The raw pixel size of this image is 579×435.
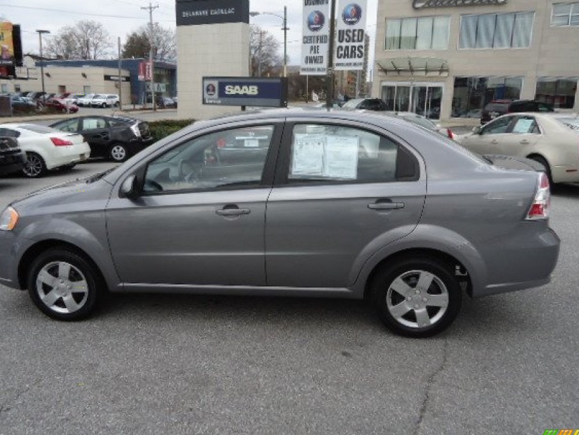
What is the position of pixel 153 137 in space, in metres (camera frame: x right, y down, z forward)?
(-4.43, -2.60, 15.98)

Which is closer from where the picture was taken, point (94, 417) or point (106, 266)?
point (94, 417)

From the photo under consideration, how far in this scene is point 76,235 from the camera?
146 inches

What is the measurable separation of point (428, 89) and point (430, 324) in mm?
32287

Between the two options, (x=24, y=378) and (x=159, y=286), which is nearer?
(x=24, y=378)

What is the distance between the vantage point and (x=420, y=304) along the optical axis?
3.60 m

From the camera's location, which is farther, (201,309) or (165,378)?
(201,309)

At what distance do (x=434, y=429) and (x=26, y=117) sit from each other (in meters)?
41.9

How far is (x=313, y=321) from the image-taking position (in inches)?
156

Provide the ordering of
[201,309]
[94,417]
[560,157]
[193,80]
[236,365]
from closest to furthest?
[94,417], [236,365], [201,309], [560,157], [193,80]

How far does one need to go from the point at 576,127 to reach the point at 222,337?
8043mm

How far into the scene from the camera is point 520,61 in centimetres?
3111

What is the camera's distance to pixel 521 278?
3.54 m

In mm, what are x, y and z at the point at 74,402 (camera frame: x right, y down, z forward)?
(-1263, 1083, 2885)

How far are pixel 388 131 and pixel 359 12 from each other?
10659 millimetres

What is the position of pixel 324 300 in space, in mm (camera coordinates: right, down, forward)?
(309, 725, 4369)

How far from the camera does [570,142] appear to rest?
8771 millimetres

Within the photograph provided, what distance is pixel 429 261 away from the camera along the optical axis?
3.51 meters

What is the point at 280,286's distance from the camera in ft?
12.1

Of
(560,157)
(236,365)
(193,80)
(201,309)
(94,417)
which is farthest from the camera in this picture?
(193,80)

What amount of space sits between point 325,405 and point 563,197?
8.06 meters

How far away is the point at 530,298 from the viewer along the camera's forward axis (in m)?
4.46

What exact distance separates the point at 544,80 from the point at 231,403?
3401cm
